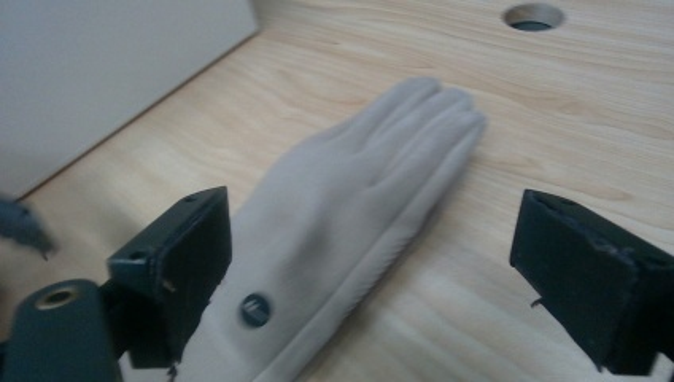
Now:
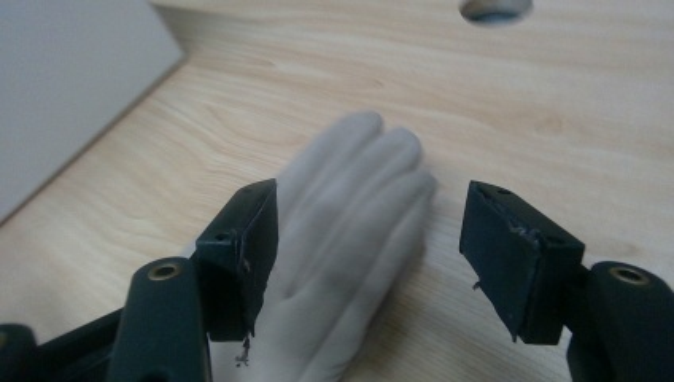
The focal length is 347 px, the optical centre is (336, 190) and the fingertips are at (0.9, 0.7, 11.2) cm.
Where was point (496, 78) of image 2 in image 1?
[529, 70]
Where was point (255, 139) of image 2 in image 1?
[322, 98]
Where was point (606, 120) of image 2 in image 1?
[618, 107]
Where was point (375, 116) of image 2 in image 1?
[433, 81]
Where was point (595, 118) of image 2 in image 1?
[609, 105]
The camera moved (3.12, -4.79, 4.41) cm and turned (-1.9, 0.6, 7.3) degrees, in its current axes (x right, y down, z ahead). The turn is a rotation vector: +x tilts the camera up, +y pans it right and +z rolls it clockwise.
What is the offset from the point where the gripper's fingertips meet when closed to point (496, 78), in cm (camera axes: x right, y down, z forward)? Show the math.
Match in image 1: (529, 70)
Lens distortion: small
Corrected for the turn = (529, 70) rotated by (1.9, -0.6, -7.3) degrees = (509, 34)
Parallax in y = 34 - 78 = -44 px
Pixels from centre = 34 - 190 = -156 px
Depth = (focal length * move down - pixels from centre * move ahead) / parallax = (347 * (-4.79) - (-156) * 4.41) / (-44) = (-1662.13 - (-687.96)) / (-44) = -974.17 / (-44) = 22.1 cm
Right of the camera = (x - centre x) * depth / focal length = (496 - 336) * 22.1 / 347 = 10.2 cm
Down from the camera = (y - centre y) * depth / focal length = (78 - 190) * 22.1 / 347 = -7.1 cm
Offset = (right, down, depth) - fingertips = (10.2, -7.1, 22.1) - (0.9, 0.7, 11.2) = (9.3, -7.8, 10.9) cm
Between the fingers? no
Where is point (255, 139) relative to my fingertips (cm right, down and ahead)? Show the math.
Match in image 1: (322, 98)
Lens distortion: small
Corrected for the turn = (322, 98) rotated by (1.9, -0.6, -7.3) degrees = (306, 88)
Parallax in x = 306 - 255 = 51 px
Pixels from centre = 306 - 336 = -30 px
Depth = (focal length * move right - pixels from centre * move ahead) / parallax = (347 * 3.12 - (-30) * 4.41) / 51 = (1082.64 - (-132.3)) / 51 = 1214.94 / 51 = 23.8 cm
Right of the camera = (x - centre x) * depth / focal length = (255 - 336) * 23.8 / 347 = -5.6 cm
Down from the camera = (y - centre y) * depth / focal length = (139 - 190) * 23.8 / 347 = -3.5 cm
Offset = (right, down, depth) - fingertips = (-5.6, -3.5, 23.8) - (0.9, 0.7, 11.2) = (-6.5, -4.2, 12.6) cm
Between the fingers? no
